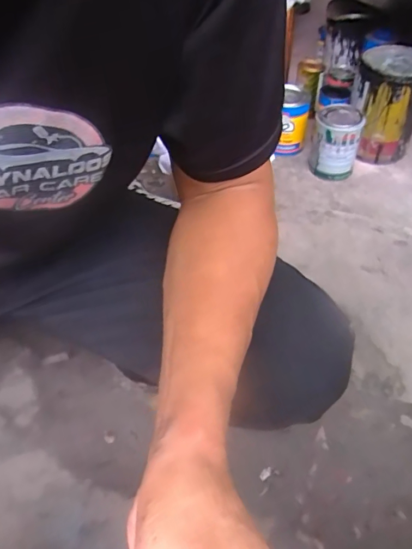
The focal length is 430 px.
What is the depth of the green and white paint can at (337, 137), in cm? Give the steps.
Edges: (342, 104), (331, 180)
Actual size ≈ 17.5 cm
Apparent size = √((342 - 331)² + (180 - 104)²) = 77 px
Distance from the camera = focal length × actual size / apparent size = 430 × 17.5 / 77 = 97.7 cm
